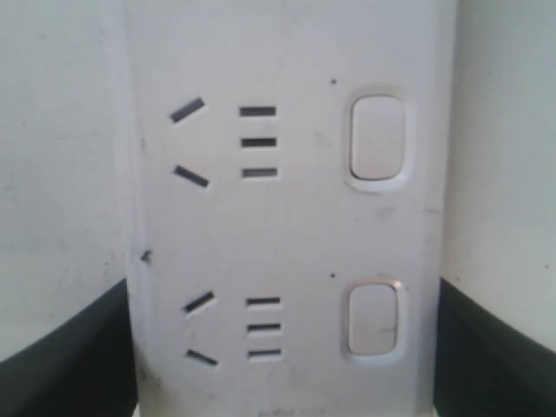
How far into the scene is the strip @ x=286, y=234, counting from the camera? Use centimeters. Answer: roughly 7.1 centimeters
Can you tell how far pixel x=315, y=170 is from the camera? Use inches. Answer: roughly 2.7 inches
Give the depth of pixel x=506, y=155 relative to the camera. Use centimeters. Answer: roughly 11.1 centimeters
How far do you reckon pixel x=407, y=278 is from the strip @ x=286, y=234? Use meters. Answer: roughly 0.023 meters
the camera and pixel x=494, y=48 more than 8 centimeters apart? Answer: yes
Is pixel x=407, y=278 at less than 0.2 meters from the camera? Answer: yes
